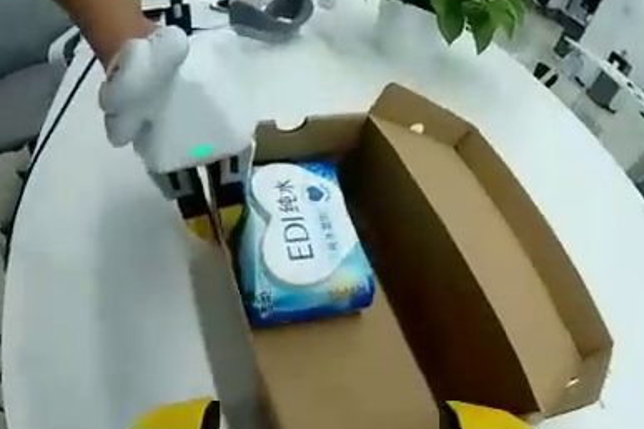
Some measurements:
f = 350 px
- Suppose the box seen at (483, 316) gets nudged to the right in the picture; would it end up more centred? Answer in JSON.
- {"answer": "no"}
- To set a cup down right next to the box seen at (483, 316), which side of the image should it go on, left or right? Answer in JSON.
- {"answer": "right"}
